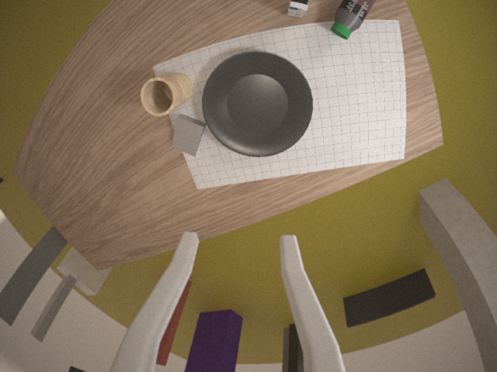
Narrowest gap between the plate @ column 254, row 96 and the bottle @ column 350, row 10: 8 cm
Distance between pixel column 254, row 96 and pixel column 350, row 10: 21 cm
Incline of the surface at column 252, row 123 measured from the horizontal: 0°
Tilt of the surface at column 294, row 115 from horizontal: 23°
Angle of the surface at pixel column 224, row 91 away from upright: 67°
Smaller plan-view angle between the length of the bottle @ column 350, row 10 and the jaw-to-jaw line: 63°
